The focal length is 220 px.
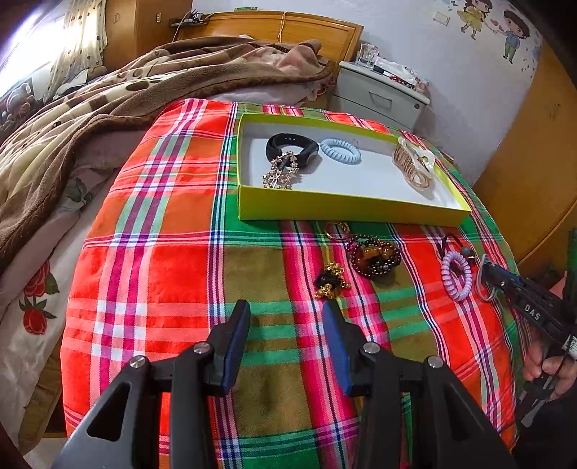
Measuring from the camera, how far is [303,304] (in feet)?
0.461

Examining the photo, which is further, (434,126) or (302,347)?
(434,126)

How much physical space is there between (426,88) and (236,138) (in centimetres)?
120.5

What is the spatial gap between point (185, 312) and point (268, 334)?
52 millimetres

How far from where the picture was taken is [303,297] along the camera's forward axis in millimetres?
144

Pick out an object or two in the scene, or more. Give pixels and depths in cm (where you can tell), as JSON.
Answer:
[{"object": "black band", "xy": [292, 149]}, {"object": "shallow yellow-green cardboard tray", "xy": [346, 207], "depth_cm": 17.3}, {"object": "pale blue spiral hair tie", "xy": [340, 150]}, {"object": "rhinestone clip", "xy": [281, 175], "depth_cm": 20.1}, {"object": "gold-and-black ornament", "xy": [330, 280], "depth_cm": 14.4}]

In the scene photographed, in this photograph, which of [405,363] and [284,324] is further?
[284,324]

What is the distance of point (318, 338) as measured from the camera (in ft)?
0.425

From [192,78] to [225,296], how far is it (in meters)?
0.511

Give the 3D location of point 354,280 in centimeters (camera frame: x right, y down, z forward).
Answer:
(5.1, 2.4, 15.9)

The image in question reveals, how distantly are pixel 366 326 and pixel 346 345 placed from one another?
0.224 feet

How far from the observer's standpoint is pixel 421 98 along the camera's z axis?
61.2 centimetres

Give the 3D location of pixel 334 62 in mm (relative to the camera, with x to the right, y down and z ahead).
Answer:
(218, -826, 717)

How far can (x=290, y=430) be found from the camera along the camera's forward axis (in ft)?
0.304

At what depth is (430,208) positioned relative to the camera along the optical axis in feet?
0.608

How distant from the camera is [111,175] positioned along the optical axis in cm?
30.8

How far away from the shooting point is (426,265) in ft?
0.588

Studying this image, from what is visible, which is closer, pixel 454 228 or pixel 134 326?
pixel 134 326
